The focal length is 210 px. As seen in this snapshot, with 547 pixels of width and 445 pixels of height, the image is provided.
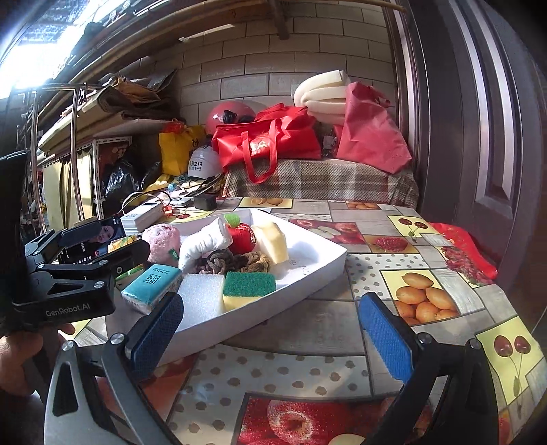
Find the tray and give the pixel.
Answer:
(308, 270)

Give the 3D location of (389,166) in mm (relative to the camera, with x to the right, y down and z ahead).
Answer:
(394, -218, 599)

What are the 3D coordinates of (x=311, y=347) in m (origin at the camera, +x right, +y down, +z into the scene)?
(0.040, 0.112, 0.181)

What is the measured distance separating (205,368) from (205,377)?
1.1cm

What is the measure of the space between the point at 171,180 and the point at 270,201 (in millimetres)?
619

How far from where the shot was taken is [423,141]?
1.951 feet

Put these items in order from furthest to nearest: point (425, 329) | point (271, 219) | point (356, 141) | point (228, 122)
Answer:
point (228, 122) > point (356, 141) > point (271, 219) > point (425, 329)

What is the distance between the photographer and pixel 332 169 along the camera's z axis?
70.0cm

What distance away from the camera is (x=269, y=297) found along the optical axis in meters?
0.198

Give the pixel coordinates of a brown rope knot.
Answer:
[232,262]

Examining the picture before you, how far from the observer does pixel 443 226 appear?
59.6 cm

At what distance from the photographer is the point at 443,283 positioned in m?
0.240

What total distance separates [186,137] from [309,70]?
28.23 inches

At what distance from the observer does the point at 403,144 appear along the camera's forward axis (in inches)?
22.49

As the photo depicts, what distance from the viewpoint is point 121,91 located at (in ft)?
1.989

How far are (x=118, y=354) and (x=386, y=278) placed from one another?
0.325m

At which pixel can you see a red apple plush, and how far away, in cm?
(241, 233), 32.1 cm

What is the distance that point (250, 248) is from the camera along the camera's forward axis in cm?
32.8

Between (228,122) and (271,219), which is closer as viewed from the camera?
(271,219)

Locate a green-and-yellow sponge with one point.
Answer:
(248, 288)
